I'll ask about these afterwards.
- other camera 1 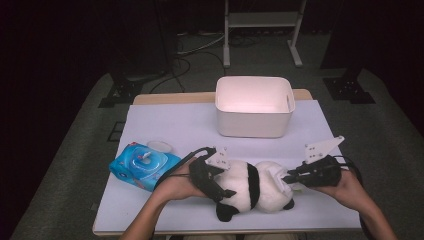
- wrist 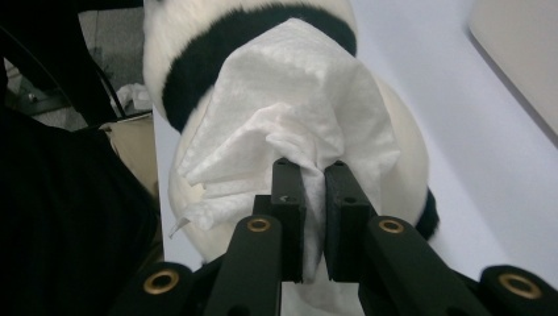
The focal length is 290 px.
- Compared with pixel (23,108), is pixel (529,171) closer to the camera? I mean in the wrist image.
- yes
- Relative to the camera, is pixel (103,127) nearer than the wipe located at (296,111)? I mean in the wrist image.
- no
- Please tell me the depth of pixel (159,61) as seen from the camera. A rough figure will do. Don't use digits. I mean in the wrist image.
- six inches
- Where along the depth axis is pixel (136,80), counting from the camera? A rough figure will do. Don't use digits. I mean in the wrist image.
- forty-nine inches
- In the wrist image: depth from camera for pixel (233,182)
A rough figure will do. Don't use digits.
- four inches
